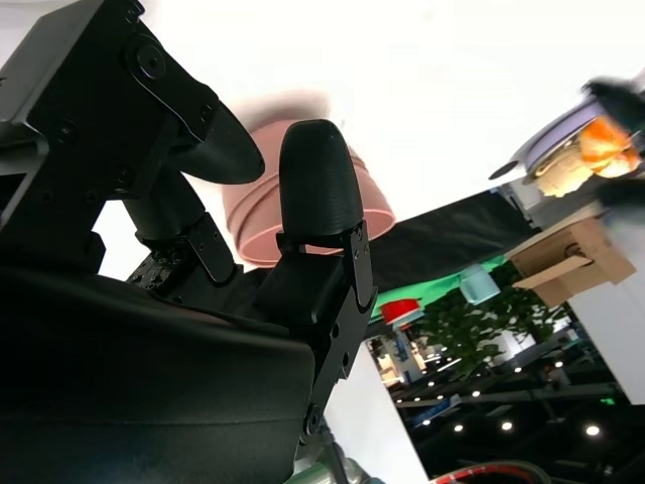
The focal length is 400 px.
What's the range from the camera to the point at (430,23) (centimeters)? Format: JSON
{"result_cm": 29.1}
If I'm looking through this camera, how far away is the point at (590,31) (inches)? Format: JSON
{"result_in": 16.2}
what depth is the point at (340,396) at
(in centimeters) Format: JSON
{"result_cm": 213.9}
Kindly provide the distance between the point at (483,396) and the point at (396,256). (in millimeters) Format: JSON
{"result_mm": 4940}
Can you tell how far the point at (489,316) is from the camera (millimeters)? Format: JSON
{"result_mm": 4151}
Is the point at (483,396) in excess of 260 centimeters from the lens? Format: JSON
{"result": true}
